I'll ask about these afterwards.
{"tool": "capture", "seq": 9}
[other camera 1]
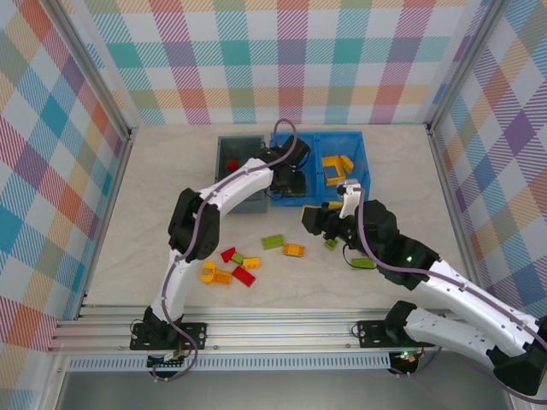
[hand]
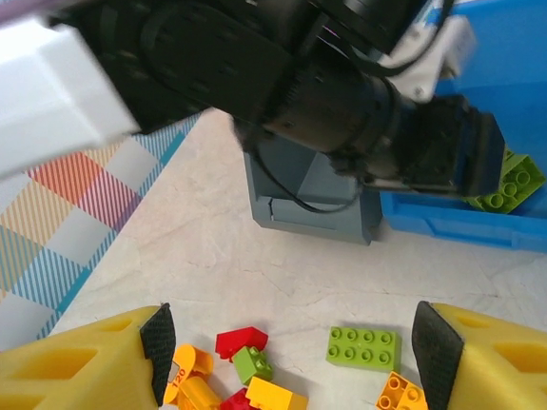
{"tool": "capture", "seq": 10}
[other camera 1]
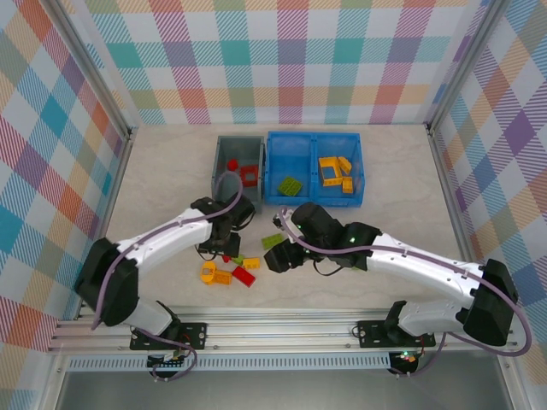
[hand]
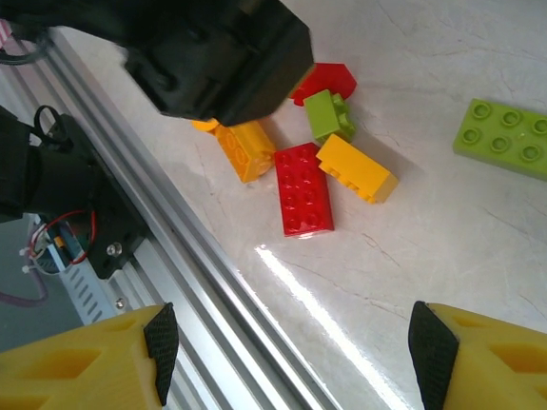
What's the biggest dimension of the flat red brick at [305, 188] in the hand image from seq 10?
2.5 inches
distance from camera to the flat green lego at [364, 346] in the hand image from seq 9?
13.1 inches
